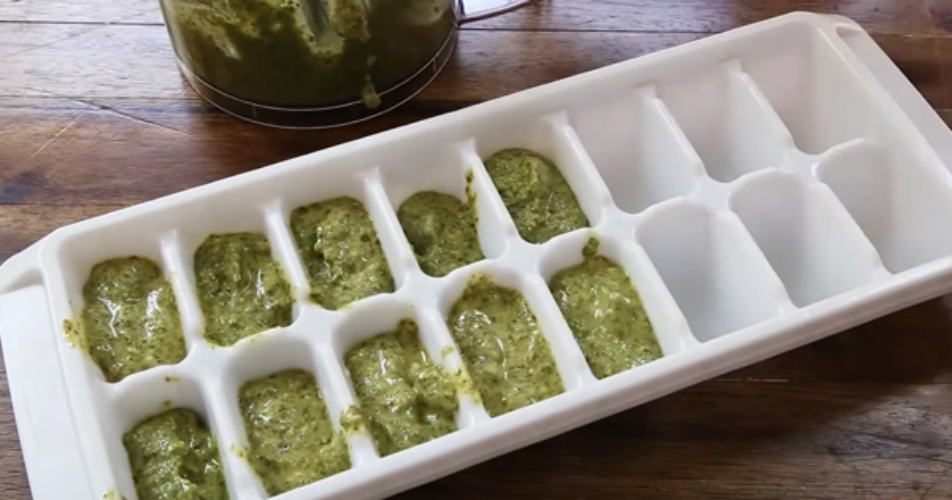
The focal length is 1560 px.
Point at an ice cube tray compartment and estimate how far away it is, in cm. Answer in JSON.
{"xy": [805, 237], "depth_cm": 43.5}
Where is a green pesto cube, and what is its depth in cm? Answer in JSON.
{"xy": [503, 346], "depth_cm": 40.7}
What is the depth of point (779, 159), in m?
0.44
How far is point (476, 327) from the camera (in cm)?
41.1
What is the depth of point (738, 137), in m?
0.46
